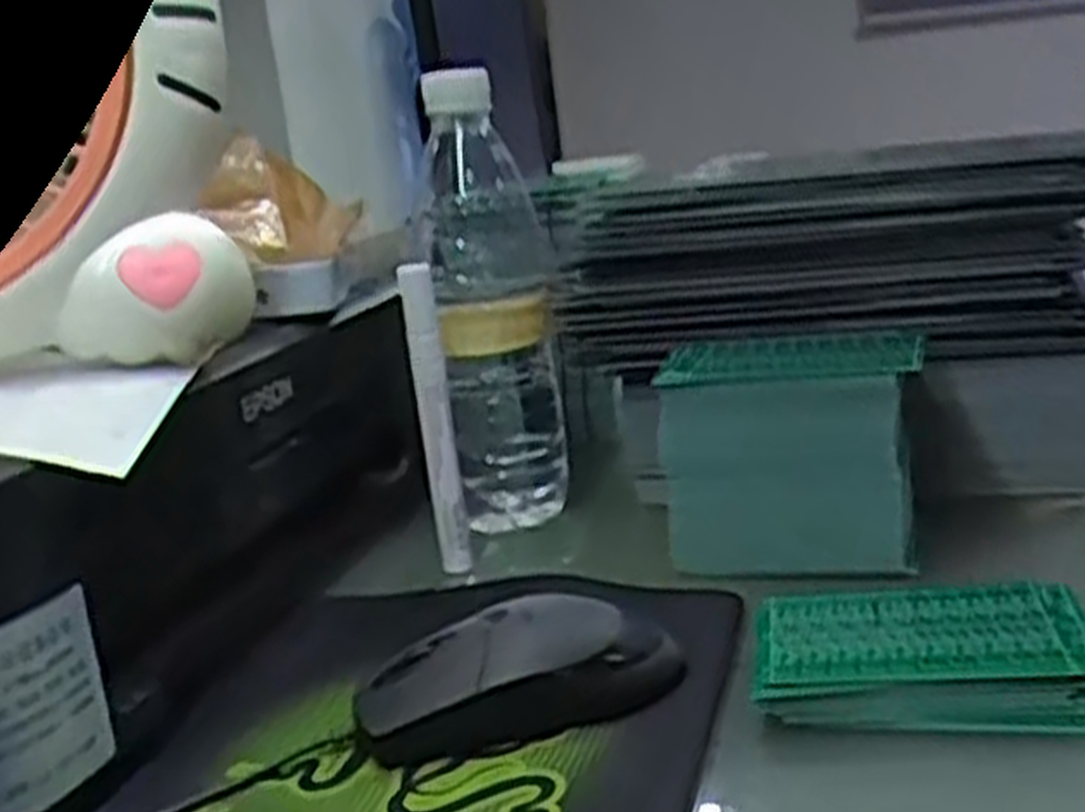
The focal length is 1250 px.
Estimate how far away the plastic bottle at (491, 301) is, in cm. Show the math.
Endpoints: (455, 65), (535, 528)
Actual size ≈ 23.8 cm
Size in the image = sqrt((535 - 455)^2 + (528 - 65)^2) = 470 px
Distance = focal length * actual size / size in the image = 1250 * 23.8 / 470 = 63.3 cm
